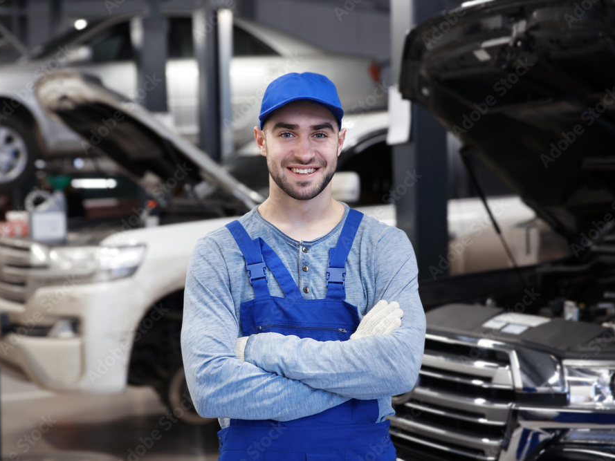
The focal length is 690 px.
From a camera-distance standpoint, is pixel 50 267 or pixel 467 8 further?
pixel 50 267

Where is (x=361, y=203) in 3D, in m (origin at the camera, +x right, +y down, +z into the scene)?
(0.40, -0.20, 5.10)

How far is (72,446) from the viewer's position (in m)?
3.86

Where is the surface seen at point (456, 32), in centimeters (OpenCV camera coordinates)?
(53, -71, 246)

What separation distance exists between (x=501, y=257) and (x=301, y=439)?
13.8 feet

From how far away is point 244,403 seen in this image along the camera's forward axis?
4.40 ft

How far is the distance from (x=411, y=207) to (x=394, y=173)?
0.25 meters

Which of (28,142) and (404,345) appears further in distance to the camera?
(28,142)

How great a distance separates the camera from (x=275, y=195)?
1.51 metres

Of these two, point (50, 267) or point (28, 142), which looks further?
point (28, 142)

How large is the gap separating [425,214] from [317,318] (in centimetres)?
254

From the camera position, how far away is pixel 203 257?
1.48 metres

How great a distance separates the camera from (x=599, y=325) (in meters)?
2.43

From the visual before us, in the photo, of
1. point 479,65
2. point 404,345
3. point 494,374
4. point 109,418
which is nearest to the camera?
point 404,345

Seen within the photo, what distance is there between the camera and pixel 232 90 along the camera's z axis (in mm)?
7128

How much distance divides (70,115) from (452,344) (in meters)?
2.85

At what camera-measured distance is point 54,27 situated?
46.2ft

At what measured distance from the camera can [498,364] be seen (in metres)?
2.20

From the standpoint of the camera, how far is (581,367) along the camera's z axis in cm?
210

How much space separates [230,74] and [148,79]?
2.69 ft

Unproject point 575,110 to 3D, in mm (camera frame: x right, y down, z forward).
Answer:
(1093, -489, 2822)

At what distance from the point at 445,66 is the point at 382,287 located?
1496 mm

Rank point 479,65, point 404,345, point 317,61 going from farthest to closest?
1. point 317,61
2. point 479,65
3. point 404,345
